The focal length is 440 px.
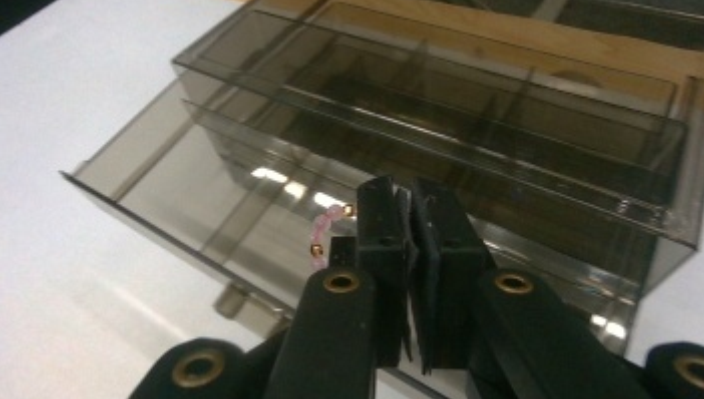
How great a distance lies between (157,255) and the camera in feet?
0.910

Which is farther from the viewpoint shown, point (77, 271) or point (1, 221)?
point (1, 221)

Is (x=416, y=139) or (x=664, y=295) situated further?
(x=664, y=295)

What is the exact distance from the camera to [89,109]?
372mm

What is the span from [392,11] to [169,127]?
155 millimetres

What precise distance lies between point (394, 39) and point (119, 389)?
0.262 meters

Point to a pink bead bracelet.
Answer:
(327, 227)

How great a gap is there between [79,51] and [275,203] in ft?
0.983

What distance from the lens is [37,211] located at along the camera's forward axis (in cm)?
31.0

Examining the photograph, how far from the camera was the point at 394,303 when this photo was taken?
0.259ft

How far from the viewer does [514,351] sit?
57 mm

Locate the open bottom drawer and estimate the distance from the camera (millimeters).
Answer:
(235, 193), 300 millimeters

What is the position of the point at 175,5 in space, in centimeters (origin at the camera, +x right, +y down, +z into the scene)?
(-18.7, -20.7, 46.0)

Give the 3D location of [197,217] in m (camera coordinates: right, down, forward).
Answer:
(-0.102, 0.012, 0.291)

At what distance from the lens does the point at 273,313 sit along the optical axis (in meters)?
0.153

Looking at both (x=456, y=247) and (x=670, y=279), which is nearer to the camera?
(x=456, y=247)

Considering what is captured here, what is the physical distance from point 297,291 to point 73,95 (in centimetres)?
29.3

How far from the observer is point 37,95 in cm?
39.3

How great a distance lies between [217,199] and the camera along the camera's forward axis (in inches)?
11.75
